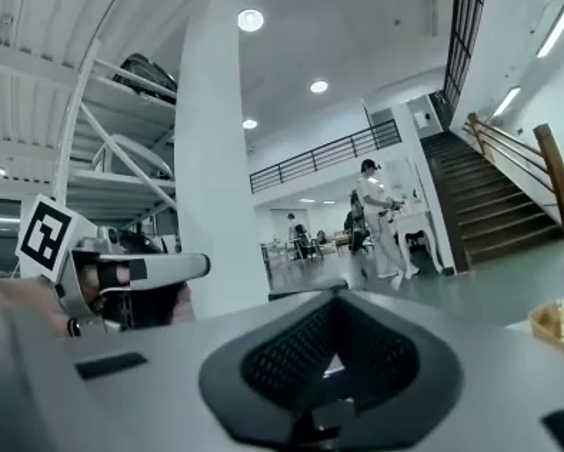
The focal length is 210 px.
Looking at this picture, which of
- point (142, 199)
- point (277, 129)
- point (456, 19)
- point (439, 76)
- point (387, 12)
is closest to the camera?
point (142, 199)

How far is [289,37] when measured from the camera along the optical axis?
13.530 ft

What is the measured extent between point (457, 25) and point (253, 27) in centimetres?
383.9

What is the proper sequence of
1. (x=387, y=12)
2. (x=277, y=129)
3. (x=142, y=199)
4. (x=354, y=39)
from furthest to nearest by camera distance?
(x=277, y=129) > (x=354, y=39) > (x=387, y=12) > (x=142, y=199)

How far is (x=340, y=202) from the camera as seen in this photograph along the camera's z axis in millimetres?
7678

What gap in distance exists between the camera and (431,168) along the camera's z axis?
186.2 centimetres

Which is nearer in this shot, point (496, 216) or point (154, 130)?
point (154, 130)

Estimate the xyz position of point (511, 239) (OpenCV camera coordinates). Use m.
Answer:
(2.561, 0.309, 1.622)

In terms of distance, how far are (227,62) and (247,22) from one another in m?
3.609

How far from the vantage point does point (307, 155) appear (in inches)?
275.85

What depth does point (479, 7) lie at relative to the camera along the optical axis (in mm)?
1086

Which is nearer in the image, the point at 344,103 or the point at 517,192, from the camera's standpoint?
the point at 517,192

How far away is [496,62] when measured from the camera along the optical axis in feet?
5.088

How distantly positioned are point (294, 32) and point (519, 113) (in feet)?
18.353

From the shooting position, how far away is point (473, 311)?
1131 mm

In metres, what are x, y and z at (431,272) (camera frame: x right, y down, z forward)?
(1.712, 0.625, 2.161)

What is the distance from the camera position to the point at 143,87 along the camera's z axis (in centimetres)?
86.2

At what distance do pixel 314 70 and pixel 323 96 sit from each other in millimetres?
1095

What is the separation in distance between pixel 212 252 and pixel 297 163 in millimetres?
6758

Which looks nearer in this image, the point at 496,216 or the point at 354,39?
the point at 496,216

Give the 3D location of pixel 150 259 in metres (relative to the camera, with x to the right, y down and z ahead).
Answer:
(-0.117, 0.033, 0.189)

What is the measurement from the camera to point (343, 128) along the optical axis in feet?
20.993

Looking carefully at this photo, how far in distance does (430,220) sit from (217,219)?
91.41 inches
